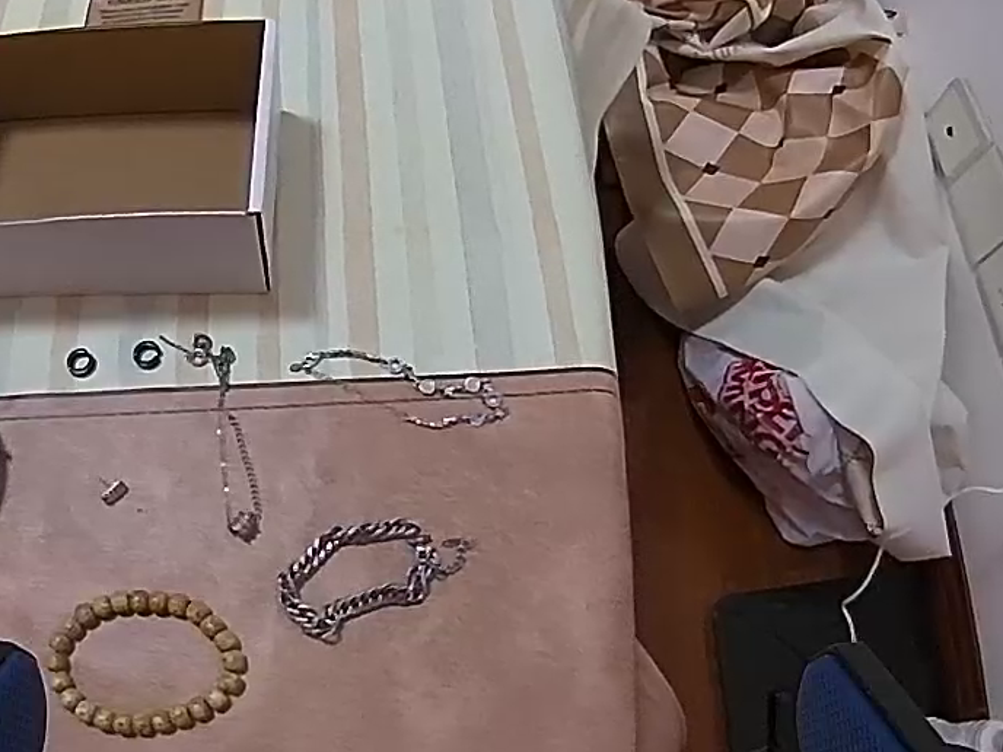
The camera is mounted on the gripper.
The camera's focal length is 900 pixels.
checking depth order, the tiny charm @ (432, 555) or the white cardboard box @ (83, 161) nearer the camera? the tiny charm
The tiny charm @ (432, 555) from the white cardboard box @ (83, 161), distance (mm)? 278 millimeters
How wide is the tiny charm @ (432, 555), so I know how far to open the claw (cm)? 3.9 centimeters
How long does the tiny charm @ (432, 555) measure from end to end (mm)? 71 millimeters
